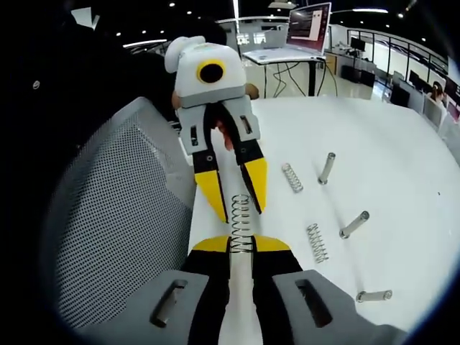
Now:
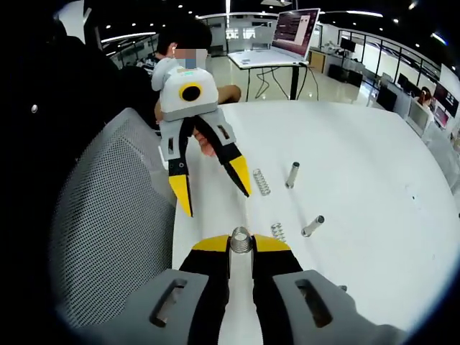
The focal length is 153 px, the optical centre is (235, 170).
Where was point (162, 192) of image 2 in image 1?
[178, 194]
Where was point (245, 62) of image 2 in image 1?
[262, 58]
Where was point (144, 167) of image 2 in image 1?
[157, 163]
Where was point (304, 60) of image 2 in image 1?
[321, 54]
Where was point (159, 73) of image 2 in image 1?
[174, 52]
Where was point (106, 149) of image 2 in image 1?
[114, 140]
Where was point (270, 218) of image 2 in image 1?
[304, 219]
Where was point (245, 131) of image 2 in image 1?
[268, 126]
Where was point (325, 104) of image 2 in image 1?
[344, 100]
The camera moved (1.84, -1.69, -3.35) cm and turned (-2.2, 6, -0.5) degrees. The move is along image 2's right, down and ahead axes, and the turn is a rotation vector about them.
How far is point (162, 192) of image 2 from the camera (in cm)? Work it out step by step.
In image 1: (178, 194)
Lens distortion: too large to triangulate
Depth by eye ≈ 27.2 cm
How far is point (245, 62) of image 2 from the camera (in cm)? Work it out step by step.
In image 1: (262, 58)
Lens distortion: too large to triangulate
Depth by eye ≈ 42.5 cm
